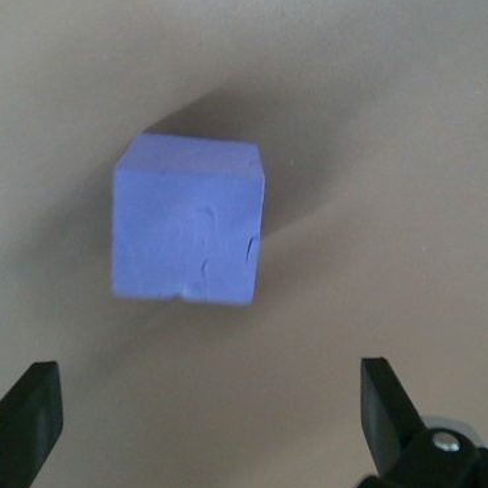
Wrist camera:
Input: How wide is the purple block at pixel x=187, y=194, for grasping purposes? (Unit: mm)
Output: 62
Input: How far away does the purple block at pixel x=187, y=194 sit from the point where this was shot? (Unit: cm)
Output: 21.5
